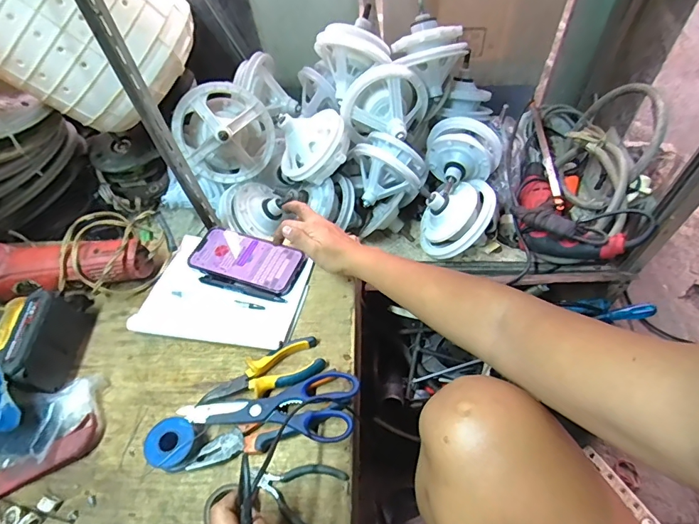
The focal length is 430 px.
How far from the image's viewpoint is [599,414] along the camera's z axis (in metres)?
0.286

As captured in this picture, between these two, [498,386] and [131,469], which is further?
[131,469]

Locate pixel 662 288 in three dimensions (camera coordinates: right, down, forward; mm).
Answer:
(739, 62, 935)

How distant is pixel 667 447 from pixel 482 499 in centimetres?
13.5

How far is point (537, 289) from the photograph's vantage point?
0.689 metres

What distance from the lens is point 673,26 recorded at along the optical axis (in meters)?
0.638

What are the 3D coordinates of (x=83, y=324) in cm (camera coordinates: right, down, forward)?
(-35.9, 8.6, 62.0)

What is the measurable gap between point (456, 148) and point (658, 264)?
0.647 metres

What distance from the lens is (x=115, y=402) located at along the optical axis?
0.565 metres

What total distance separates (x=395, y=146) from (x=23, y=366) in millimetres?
612

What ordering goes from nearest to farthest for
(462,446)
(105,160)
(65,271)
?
1. (462,446)
2. (65,271)
3. (105,160)

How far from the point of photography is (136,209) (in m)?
0.912

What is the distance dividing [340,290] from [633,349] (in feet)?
1.325

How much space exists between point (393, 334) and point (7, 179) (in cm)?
70.7

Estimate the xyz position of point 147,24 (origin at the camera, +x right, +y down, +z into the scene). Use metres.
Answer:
(-0.293, -0.350, 0.665)

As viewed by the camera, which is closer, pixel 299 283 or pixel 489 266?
pixel 299 283

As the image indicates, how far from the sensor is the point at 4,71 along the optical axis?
0.659 m

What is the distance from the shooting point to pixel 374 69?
0.775 m

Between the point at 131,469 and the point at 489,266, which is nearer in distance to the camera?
the point at 131,469

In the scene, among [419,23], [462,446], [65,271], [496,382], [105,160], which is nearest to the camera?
[462,446]

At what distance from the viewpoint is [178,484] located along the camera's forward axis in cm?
50.1

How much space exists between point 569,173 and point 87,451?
96.0 centimetres

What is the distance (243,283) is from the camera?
62.8 cm
